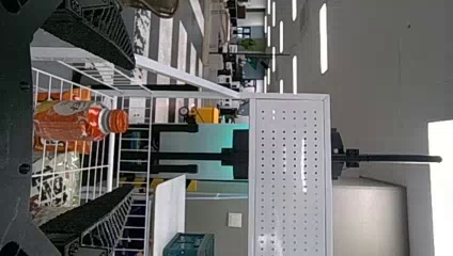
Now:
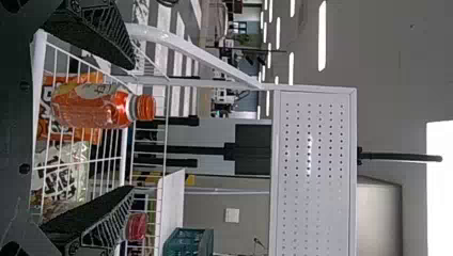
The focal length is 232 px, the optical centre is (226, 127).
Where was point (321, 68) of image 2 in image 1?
[323, 71]
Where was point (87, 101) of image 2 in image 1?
[63, 117]
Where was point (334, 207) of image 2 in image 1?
[310, 209]
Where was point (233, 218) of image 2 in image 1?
[236, 222]
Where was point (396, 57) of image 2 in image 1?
[396, 57]
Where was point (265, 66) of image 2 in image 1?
[270, 70]
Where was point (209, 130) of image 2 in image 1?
[208, 136]
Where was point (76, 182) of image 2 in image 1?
[67, 190]
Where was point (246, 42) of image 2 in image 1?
[250, 46]
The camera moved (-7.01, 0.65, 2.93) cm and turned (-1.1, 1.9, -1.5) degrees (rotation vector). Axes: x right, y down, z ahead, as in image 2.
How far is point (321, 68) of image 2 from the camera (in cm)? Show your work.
In image 1: (323, 71)
Lens distortion: small
With the camera's turn undone = (323, 71) rotated by (1.1, -1.9, 1.5) degrees = (316, 69)
Parallax in x = 316 - 321 = -5 px, too small to triangulate
Estimated depth ≈ 410.7 cm
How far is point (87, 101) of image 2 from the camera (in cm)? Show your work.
In image 1: (63, 117)
Lens distortion: small
With the camera's turn undone = (63, 117) rotated by (1.1, -1.9, 1.5) degrees = (51, 108)
Parallax in x = 51 - 87 = -36 px
Pixels from centre = 51 - 226 = -175 px
Depth = (focal length × move right - pixels from centre × move ahead) / parallax = (232 × (-7.01) - (-175) × 2.93) / (-36) = (-1626.32 - (-512.75)) / (-36) = -1113.57 / (-36) = 30.9 cm
